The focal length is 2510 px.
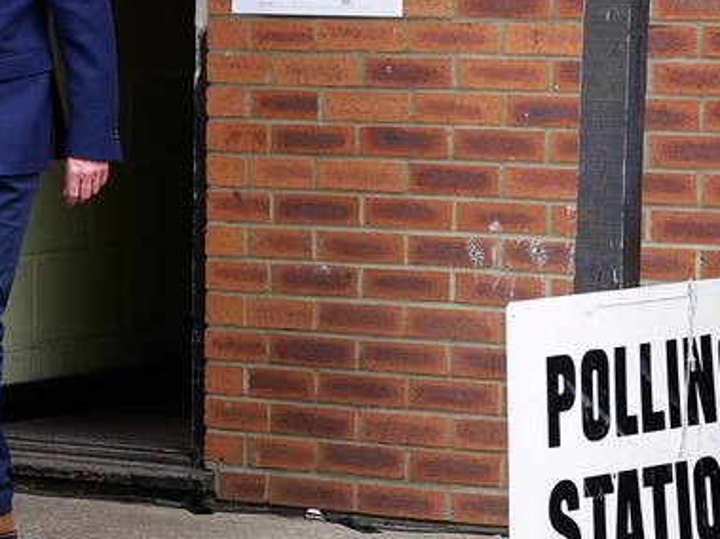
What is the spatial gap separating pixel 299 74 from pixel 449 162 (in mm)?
493

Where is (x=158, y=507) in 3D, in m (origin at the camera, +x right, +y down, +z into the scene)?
(-0.56, 0.66, 6.99)

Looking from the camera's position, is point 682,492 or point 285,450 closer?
point 682,492

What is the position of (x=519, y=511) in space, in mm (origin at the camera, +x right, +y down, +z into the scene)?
(338, 514, 5376)

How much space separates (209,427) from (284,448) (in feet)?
0.75

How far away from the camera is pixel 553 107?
648 centimetres

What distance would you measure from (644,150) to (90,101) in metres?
1.42

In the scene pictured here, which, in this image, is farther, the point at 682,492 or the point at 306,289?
the point at 306,289

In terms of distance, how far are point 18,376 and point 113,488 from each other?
1.22 meters

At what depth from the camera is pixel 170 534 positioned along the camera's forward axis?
259 inches

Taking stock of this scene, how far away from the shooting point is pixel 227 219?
22.6ft

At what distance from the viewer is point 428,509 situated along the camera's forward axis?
22.0ft

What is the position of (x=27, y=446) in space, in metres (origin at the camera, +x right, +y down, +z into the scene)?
(-0.99, 0.53, 7.46)

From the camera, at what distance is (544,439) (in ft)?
17.8

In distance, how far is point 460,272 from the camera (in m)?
6.63

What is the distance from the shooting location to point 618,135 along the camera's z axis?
5.57 metres

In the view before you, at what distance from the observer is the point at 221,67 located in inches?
270

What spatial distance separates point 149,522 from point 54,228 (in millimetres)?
1992

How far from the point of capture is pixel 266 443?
22.7ft

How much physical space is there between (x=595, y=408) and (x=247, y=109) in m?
1.73
